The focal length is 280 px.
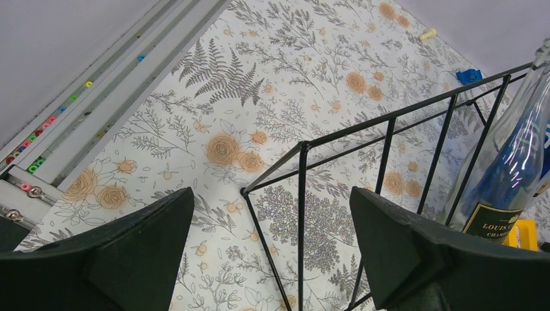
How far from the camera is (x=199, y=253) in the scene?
33.5 centimetres

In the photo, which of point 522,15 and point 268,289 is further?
point 522,15

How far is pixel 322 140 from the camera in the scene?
7.35 inches

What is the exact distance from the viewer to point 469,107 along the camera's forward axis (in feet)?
1.86

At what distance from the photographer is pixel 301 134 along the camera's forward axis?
16.63 inches

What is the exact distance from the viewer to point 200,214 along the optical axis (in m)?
0.35

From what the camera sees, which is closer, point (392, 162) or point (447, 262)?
point (447, 262)

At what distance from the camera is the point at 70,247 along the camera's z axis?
70 mm

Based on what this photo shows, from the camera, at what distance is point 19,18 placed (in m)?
0.27

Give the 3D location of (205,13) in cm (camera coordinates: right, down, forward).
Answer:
(-11.3, -22.9, 43.9)

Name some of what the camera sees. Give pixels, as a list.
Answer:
- wine rack (301, 214)

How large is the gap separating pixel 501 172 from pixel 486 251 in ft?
1.15

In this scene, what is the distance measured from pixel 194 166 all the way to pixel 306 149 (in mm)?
218

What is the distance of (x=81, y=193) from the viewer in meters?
0.31

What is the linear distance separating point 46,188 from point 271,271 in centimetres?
28.4

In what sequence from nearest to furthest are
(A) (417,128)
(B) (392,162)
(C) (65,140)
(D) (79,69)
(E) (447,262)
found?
1. (E) (447,262)
2. (C) (65,140)
3. (D) (79,69)
4. (B) (392,162)
5. (A) (417,128)

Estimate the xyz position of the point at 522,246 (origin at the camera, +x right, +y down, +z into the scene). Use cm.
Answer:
(45.6, 16.3, 51.1)

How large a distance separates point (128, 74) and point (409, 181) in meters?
0.46
